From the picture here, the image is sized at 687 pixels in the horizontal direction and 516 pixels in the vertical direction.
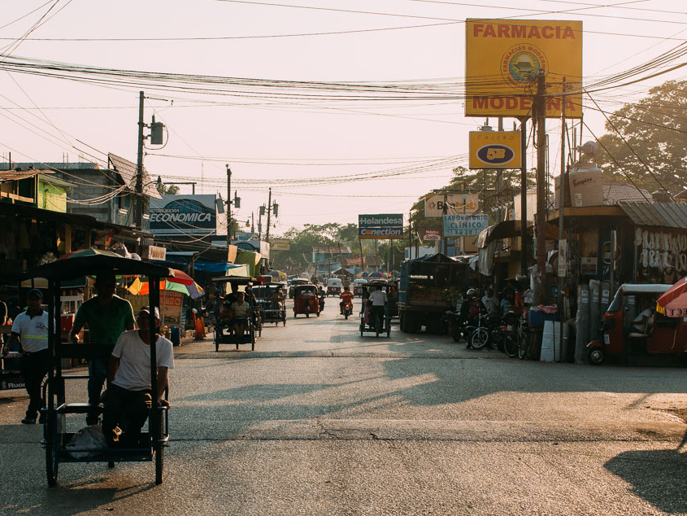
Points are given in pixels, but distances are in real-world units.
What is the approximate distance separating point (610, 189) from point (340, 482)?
33886 millimetres

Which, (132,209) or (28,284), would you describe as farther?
(132,209)

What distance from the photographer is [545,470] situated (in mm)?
8505

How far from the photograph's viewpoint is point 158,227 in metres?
56.1

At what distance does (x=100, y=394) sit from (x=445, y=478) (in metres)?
4.54

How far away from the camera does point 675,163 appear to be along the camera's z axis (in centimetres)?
6529

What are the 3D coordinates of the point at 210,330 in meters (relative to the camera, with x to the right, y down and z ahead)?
(-5.98, 3.29, 38.39)

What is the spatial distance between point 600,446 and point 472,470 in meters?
2.33

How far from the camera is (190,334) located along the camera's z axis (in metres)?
32.4

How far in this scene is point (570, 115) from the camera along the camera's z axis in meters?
35.6

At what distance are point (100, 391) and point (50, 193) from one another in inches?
807

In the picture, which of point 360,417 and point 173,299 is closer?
point 360,417

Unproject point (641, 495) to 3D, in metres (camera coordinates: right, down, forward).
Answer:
(2.65, 2.11, 7.57)

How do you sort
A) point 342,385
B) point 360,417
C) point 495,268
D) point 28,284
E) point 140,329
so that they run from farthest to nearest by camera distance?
point 495,268 → point 28,284 → point 342,385 → point 360,417 → point 140,329

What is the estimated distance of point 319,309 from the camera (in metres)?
53.7

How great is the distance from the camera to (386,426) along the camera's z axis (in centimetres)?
1115

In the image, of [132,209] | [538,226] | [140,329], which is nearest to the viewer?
[140,329]

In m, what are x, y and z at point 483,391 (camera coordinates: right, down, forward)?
(2.51, 2.40, 15.28)

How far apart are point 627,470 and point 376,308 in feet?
72.5

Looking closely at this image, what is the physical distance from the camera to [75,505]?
6.98m

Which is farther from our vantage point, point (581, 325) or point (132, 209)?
point (132, 209)

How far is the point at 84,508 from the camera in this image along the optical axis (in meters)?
6.90

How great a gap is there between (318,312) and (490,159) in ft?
64.6
